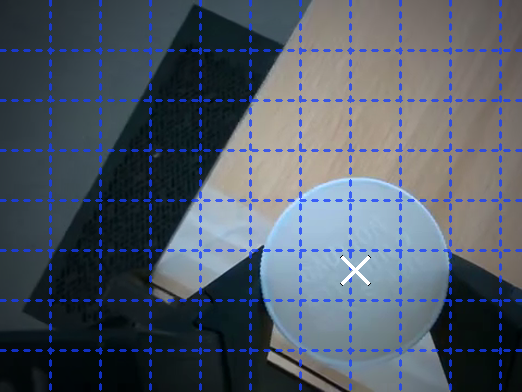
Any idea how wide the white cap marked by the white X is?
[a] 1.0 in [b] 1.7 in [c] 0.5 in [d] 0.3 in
b
